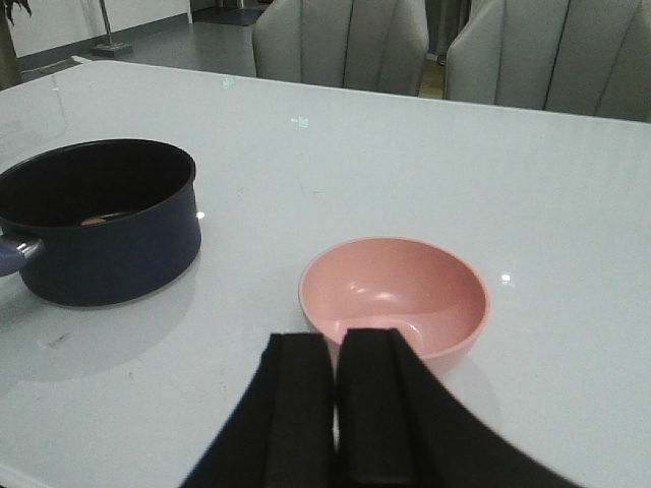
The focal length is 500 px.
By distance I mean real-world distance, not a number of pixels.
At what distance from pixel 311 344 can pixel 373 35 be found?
1.297m

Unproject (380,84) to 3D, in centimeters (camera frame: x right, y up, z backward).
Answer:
(15.1, 38.1, -129.9)

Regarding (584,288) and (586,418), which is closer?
(586,418)

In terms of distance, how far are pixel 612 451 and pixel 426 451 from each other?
12.09 inches

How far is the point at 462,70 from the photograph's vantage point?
1136mm

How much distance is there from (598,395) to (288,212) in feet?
1.108

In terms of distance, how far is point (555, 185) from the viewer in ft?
1.975

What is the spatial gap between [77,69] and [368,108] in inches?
24.73

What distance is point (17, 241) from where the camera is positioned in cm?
37.0

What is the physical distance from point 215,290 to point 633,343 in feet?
1.119

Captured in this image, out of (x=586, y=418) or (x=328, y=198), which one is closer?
(x=586, y=418)

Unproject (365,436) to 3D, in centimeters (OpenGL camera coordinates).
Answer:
(0.7, -3.3, -8.2)

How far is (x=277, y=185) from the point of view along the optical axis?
2.012ft

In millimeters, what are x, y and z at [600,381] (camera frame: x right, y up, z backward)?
(196, -106, -357)

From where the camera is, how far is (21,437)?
0.326m

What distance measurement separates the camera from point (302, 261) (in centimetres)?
48.1

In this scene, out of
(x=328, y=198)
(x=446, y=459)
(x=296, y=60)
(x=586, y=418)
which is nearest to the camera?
(x=446, y=459)

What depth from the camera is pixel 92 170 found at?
19.92 inches

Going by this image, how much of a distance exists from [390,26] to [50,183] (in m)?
0.991

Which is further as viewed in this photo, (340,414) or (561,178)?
(561,178)

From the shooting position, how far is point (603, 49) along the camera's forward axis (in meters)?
1.079

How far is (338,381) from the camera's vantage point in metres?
0.102

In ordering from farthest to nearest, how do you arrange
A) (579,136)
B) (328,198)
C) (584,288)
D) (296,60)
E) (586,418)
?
(296,60)
(579,136)
(328,198)
(584,288)
(586,418)
